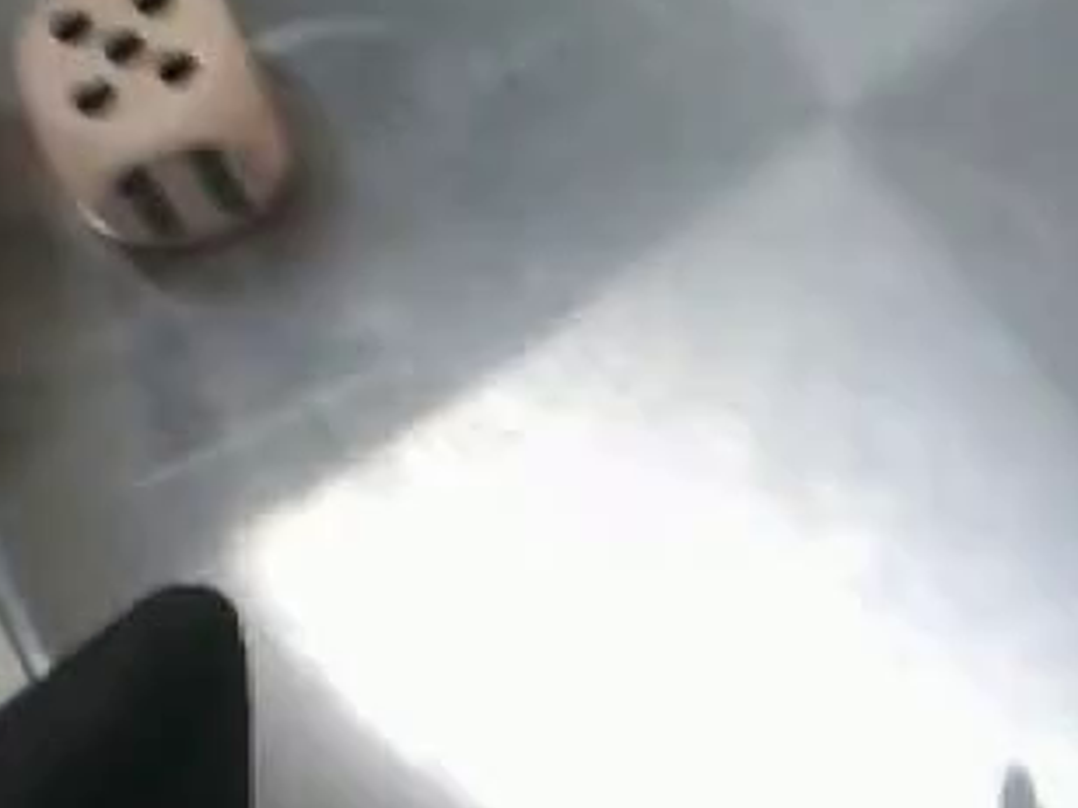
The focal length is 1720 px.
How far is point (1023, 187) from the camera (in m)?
0.237
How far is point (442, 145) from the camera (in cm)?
25.2
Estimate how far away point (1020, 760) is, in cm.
20.7
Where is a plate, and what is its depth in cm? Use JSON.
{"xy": [918, 61], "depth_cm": 24.7}
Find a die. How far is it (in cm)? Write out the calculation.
Location: (152, 99)
Edges: (42, 159), (254, 52)
Apparent size = √((254 - 42)² + (159 - 52)²) = 237 px
True size ≈ 3.2 cm
Distance from the camera = focal length · true size / apparent size = 1720 · 3.2 / 237 = 23.2 cm
